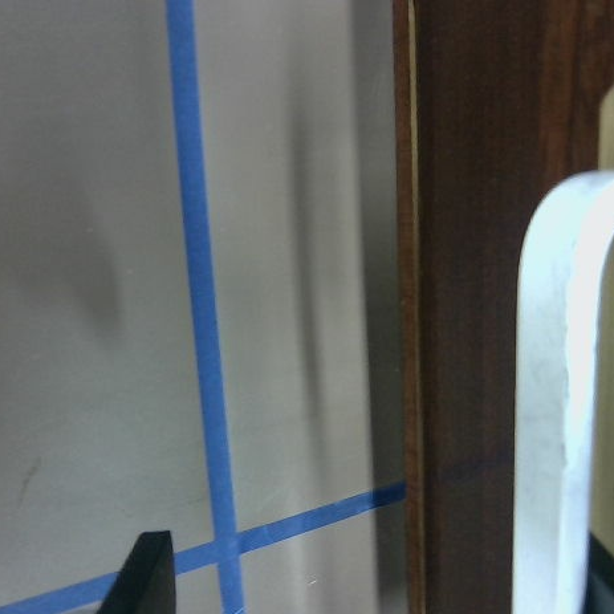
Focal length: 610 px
I need to center on the whitish handle @ x=556, y=399. Shift left or right? -> Right
Depth estimate for the whitish handle @ x=556, y=399, please. Roughly is fine. -> 5 inches
Where is the whitish handle @ x=556, y=399 vertically relative to where my hand is pointing, in the wrist camera image? Roughly is fine. -> Up: 2 inches
